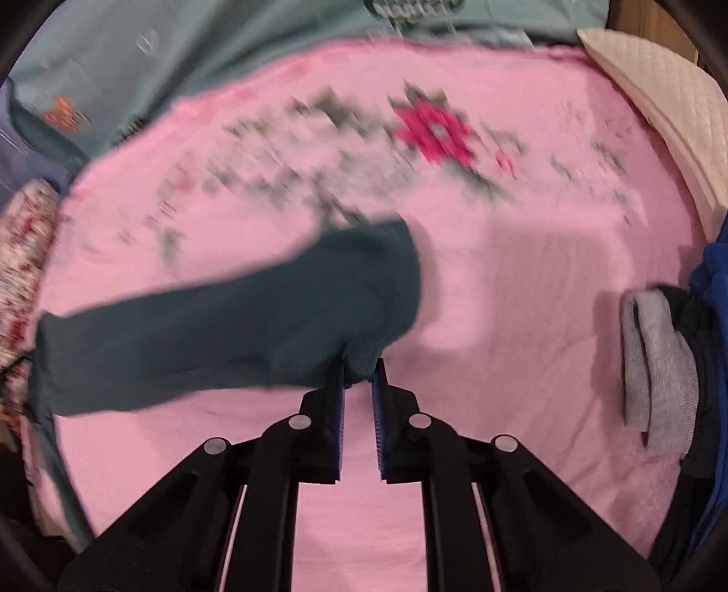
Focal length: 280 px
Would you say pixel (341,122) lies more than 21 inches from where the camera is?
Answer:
No.
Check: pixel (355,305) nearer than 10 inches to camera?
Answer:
Yes.
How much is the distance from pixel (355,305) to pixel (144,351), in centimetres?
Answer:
Around 16.5 centimetres.
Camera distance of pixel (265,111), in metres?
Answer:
Around 0.244 metres.
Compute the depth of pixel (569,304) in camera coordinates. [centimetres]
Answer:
Around 13.7 centimetres.
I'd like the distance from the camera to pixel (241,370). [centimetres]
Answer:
Around 14.9 centimetres.
